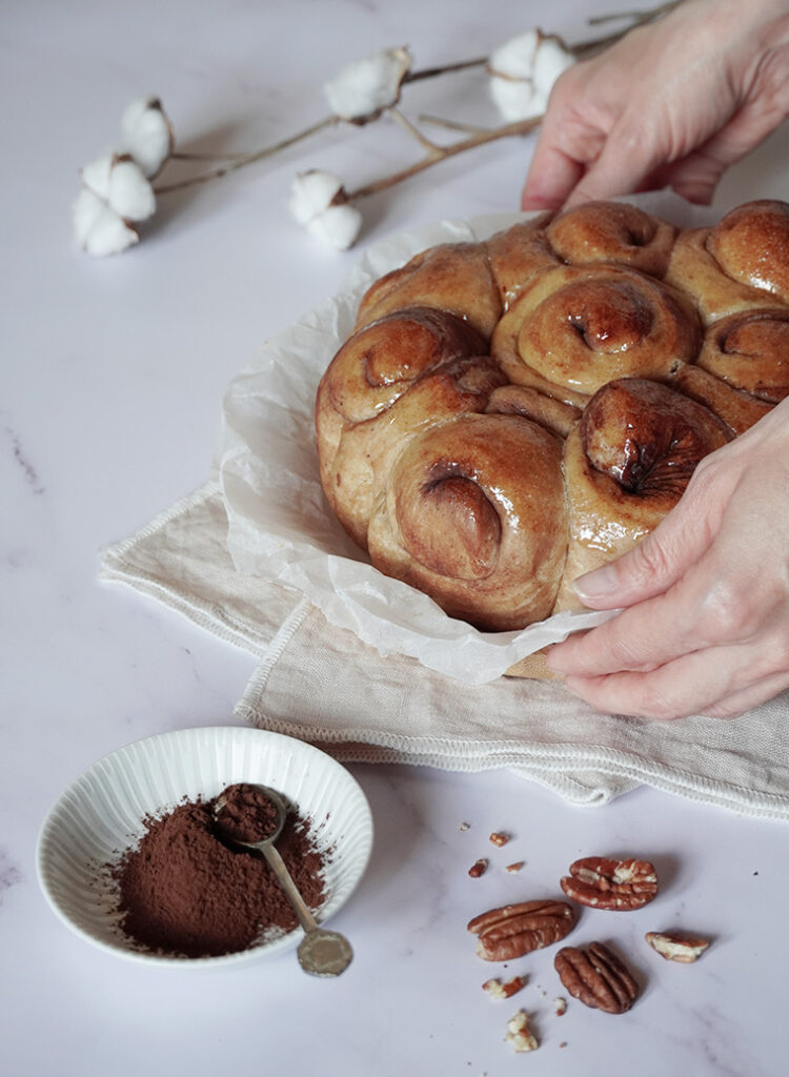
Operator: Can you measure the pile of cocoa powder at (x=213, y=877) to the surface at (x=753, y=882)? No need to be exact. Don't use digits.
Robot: Twenty centimetres
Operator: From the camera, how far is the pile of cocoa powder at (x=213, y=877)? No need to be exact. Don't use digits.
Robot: Sixty-seven centimetres
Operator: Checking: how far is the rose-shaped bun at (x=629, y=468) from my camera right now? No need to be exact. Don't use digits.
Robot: Seventy-two centimetres
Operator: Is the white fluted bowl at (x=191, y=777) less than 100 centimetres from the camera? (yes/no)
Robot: Yes
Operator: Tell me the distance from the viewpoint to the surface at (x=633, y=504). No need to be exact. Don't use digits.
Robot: Seventy-two centimetres
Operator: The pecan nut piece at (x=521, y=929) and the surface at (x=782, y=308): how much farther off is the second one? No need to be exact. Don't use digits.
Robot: Twelve centimetres
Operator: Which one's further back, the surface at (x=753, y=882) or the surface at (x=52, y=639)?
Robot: The surface at (x=52, y=639)
